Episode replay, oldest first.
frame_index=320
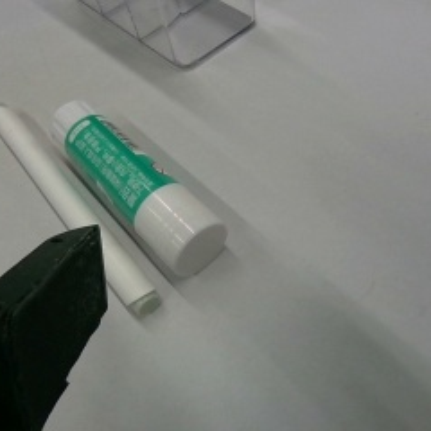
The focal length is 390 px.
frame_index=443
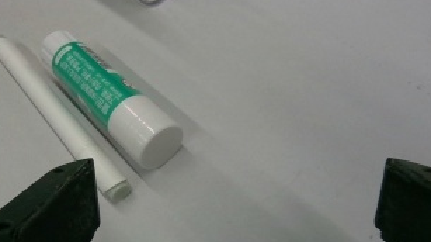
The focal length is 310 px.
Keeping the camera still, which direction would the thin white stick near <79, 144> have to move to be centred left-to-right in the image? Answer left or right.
right
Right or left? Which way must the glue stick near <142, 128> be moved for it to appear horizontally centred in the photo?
right
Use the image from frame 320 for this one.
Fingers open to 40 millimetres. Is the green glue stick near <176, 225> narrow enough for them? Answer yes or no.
yes
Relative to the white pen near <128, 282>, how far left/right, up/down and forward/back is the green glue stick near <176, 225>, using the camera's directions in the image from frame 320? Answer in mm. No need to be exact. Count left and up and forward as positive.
(-19, +21, -5)
